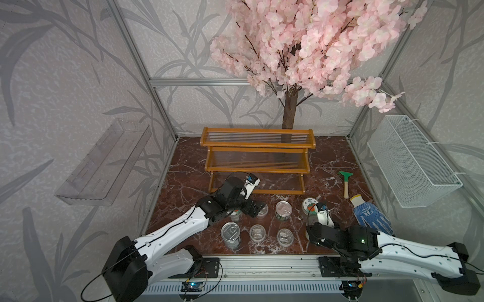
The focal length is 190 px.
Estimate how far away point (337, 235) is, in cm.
54.9
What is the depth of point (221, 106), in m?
1.102
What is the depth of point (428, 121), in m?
0.728
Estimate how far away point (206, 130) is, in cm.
84.3
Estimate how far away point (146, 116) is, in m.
0.983
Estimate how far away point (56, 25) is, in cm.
53.6
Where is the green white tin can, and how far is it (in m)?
(231, 232), 0.735 m
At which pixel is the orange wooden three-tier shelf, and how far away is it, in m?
(278, 157), 1.130 m
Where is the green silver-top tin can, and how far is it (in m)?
(283, 209), 0.854 m
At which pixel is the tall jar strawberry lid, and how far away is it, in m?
(237, 216), 0.824 m
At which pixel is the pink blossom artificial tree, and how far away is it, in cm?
(309, 48), 46.7 cm
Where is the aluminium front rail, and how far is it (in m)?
(304, 268), 0.767 m
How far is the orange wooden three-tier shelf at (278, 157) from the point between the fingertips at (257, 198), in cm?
39.9
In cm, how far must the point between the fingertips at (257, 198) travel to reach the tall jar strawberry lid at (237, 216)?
12.6
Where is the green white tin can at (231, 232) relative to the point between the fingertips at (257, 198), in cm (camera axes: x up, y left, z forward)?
-11.9, 10.6, -5.5
